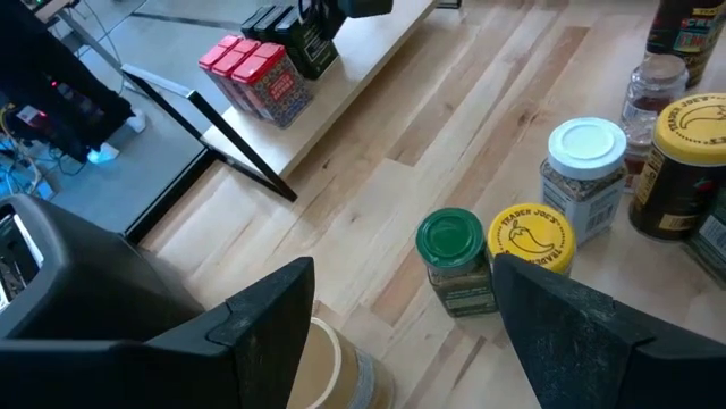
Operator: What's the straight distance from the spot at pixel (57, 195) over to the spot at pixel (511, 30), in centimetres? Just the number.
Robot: 316.3
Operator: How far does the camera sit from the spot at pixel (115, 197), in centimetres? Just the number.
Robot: 228.6
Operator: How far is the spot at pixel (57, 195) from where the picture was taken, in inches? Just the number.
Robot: 101.2
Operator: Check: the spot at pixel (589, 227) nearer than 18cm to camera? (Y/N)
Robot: N.
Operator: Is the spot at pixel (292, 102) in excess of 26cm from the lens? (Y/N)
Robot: Y.
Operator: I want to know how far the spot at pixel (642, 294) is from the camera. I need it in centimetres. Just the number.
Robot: 27.5
